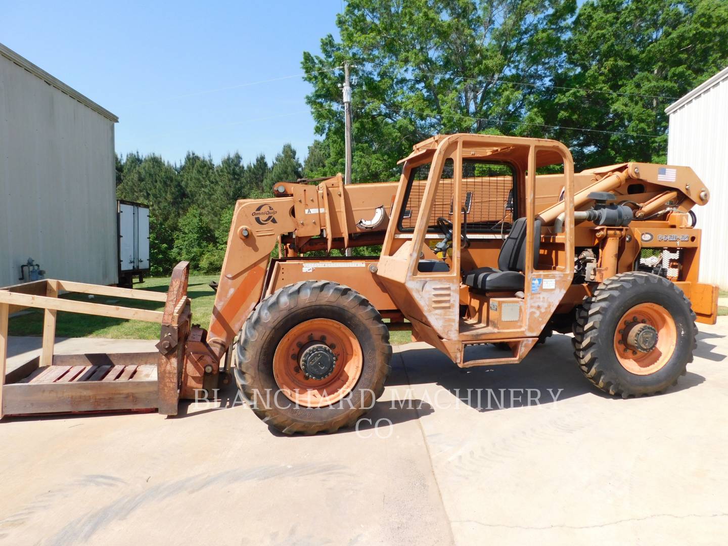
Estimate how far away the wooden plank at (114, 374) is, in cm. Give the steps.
Edges: (102, 380), (124, 365)
Physical size ≈ 26.7 cm
Size in pixels = √((124 - 102)² + (380 - 365)²) = 27 px
Focal length ≈ 480 px
Distance = focal length × physical size / size in pixels = 480 × 26.7 / 27 = 474.7 cm
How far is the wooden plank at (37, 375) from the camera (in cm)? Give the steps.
Edges: (24, 379), (56, 372)
Physical size ≈ 32.2 cm
Size in pixels = √((56 - 24)² + (379 - 372)²) = 33 px
Distance = focal length × physical size / size in pixels = 480 × 32.2 / 33 = 468.4 cm
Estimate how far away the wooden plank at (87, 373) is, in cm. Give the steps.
Edges: (79, 381), (96, 366)
Physical size ≈ 22.4 cm
Size in pixels = √((96 - 79)² + (381 - 366)²) = 23 px
Distance = focal length × physical size / size in pixels = 480 × 22.4 / 23 = 467.5 cm
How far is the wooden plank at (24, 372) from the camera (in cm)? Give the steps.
Edges: (5, 383), (39, 364)
Physical size ≈ 37.6 cm
Size in pixels = √((39 - 5)² + (383 - 364)²) = 39 px
Distance = focal length × physical size / size in pixels = 480 × 37.6 / 39 = 462.8 cm
